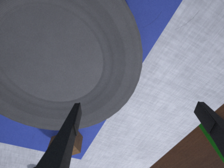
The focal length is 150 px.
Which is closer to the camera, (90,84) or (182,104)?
(90,84)

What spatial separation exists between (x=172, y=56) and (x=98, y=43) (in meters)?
0.111

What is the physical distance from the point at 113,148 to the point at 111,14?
0.932 ft

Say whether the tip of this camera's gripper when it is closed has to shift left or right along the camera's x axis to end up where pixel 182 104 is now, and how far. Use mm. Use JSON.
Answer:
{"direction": "right", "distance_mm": 107}

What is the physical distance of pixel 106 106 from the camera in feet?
0.803

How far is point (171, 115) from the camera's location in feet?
0.939

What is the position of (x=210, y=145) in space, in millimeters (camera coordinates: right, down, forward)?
(1120, 698, 1673)

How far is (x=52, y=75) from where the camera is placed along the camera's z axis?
222 millimetres

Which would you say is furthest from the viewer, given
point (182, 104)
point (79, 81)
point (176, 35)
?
point (182, 104)

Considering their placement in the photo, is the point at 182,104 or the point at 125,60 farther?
the point at 182,104

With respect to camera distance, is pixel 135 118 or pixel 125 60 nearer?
pixel 125 60

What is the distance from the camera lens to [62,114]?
25.7cm

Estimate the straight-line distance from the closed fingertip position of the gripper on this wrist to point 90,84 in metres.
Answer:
0.124

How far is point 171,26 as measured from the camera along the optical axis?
195 millimetres

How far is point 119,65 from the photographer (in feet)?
0.685

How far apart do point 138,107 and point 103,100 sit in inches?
2.78

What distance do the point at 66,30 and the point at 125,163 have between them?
340mm

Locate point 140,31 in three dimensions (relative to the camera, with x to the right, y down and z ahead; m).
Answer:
(0.038, -0.070, 0.196)

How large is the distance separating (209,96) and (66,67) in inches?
9.84

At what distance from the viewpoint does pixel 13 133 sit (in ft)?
0.965

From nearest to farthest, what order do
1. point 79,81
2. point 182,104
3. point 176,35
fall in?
point 176,35 → point 79,81 → point 182,104

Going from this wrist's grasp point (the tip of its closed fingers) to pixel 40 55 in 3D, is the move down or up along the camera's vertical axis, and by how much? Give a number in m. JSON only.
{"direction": "up", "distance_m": 0.059}

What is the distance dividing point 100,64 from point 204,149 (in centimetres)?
202.8

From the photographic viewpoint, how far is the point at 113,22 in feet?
0.574

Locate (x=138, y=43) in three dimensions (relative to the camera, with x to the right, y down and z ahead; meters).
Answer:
(0.033, -0.050, 0.184)

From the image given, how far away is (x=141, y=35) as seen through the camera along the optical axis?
0.653ft

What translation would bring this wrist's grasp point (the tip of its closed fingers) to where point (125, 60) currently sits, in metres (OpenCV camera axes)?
(-0.005, -0.052, 0.077)
